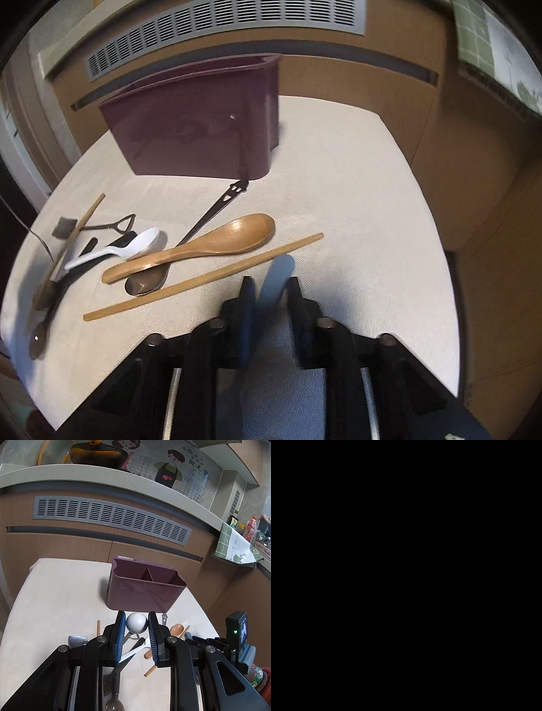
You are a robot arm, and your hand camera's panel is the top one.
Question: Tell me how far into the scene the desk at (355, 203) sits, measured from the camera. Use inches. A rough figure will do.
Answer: 7 in.

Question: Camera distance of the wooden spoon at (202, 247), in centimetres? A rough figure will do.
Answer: Close to 14 cm.

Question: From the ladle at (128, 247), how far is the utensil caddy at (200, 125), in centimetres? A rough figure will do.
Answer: I get 12 cm.

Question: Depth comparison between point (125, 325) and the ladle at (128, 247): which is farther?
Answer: Probably the ladle at (128, 247).

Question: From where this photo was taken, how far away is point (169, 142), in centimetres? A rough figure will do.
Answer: Looks like 17 cm.

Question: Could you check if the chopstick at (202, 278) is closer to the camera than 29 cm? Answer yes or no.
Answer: yes

